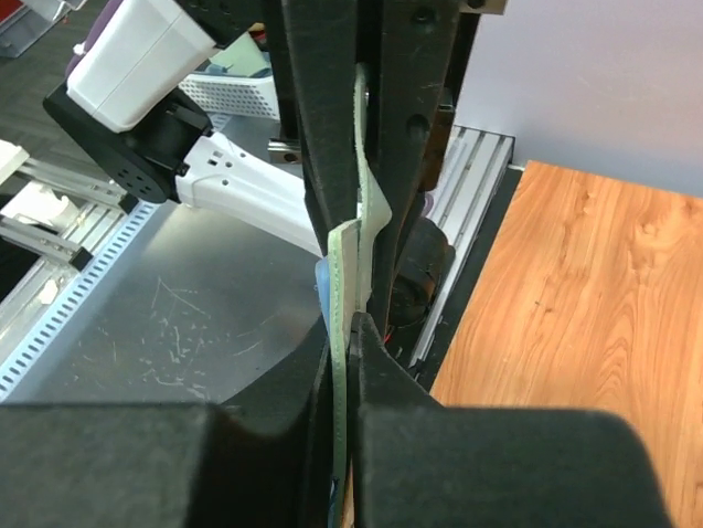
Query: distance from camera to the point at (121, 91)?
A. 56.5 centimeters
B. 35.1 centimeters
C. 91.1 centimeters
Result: B. 35.1 centimeters
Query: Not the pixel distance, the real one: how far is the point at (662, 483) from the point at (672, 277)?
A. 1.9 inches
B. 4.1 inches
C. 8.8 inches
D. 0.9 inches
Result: C. 8.8 inches
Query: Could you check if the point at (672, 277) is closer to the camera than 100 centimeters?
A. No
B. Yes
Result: B. Yes
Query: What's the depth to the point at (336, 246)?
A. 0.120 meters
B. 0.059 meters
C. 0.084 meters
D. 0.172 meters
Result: A. 0.120 meters
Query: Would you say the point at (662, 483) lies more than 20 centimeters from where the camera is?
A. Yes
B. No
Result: A. Yes
